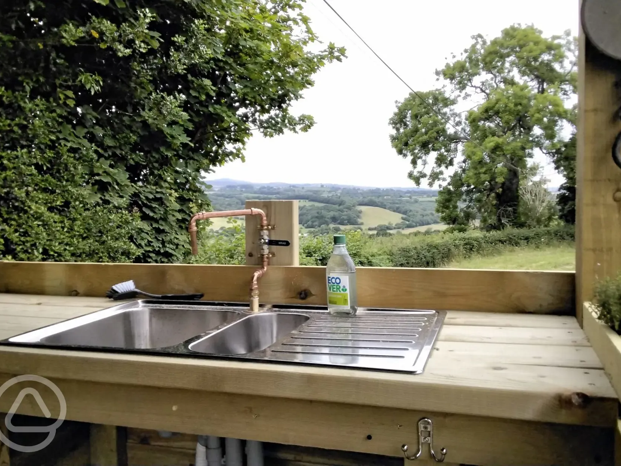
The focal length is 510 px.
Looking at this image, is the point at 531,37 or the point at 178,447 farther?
the point at 531,37

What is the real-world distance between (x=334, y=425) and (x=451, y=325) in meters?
0.44

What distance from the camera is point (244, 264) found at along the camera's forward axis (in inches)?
66.7

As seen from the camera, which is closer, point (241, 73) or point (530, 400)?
point (530, 400)

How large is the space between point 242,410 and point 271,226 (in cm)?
71

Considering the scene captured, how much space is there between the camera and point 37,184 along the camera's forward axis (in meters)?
2.83

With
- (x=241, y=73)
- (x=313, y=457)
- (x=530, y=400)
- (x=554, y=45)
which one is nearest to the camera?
(x=530, y=400)

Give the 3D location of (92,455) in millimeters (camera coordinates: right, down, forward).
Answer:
(-646, 660, 1518)

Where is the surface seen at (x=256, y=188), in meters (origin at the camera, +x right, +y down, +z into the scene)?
(-0.26, -0.22, 2.48)

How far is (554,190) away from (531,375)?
1.08 m

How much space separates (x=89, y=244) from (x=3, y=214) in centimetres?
48

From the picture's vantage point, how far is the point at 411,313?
135 cm

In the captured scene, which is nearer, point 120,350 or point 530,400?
point 530,400

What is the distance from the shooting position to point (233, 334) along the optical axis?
136 centimetres

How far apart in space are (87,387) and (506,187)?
1510 mm

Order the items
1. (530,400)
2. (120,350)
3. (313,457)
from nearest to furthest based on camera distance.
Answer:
1. (530,400)
2. (120,350)
3. (313,457)

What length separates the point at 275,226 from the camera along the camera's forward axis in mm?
1589

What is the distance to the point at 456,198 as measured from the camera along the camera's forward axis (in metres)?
1.96

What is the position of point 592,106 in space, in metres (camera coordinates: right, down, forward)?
(0.64, -0.28, 1.14)

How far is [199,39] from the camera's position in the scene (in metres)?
2.91

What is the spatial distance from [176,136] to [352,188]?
126 centimetres

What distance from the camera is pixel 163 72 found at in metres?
3.01

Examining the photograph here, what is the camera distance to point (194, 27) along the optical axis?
2921mm
